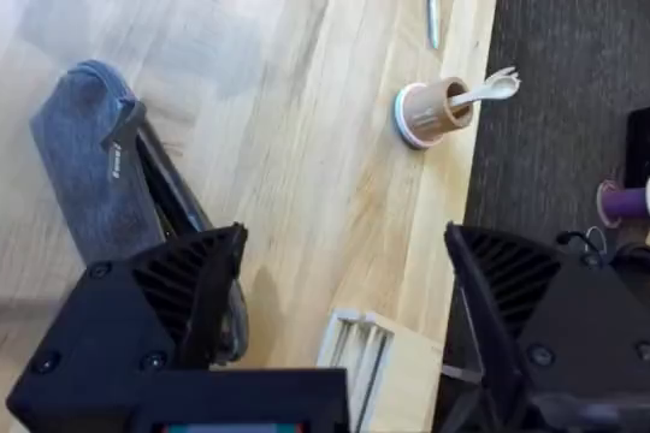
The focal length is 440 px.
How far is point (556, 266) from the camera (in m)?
0.142
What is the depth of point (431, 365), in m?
0.448
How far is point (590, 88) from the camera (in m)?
2.462
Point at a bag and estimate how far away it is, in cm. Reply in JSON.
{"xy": [95, 168], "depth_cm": 27.5}
